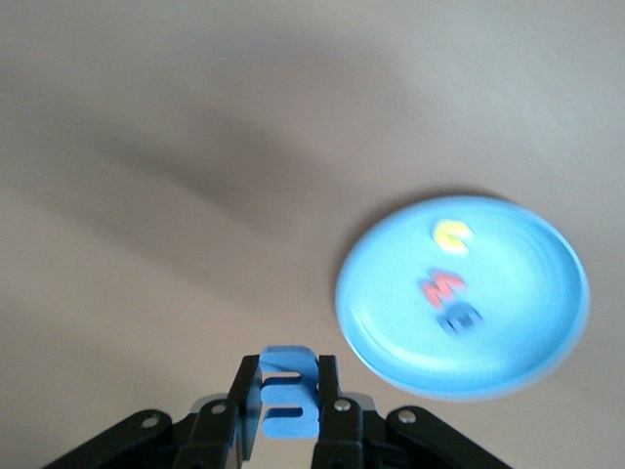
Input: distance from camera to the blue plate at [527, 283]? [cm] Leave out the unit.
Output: 31.5
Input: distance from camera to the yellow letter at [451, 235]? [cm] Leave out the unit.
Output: 30.6
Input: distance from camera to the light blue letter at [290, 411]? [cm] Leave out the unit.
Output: 15.1
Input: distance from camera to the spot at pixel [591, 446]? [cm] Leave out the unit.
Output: 38.3
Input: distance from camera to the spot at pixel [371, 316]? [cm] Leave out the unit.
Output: 34.7
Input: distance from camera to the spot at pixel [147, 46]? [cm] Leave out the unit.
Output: 28.8
